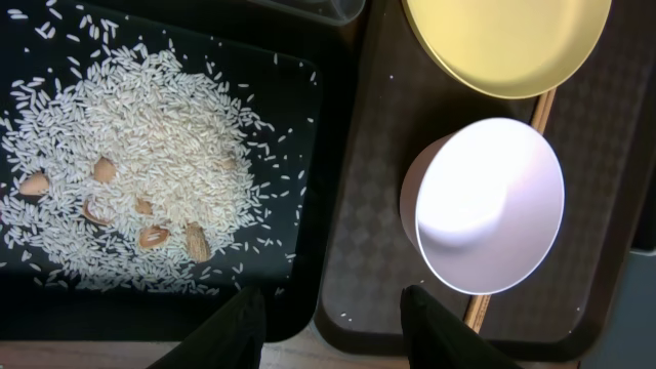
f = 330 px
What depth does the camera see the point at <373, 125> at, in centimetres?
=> That's 24.0 centimetres.
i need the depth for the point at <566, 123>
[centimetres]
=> Maybe 28.9 centimetres.
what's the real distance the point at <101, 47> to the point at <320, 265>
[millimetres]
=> That's roughly 181 millimetres.
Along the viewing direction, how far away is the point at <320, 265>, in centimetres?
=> Approximately 21.2 centimetres.
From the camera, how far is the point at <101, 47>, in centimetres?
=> 18.8 centimetres, roughly.
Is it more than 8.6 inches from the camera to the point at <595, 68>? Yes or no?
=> Yes.
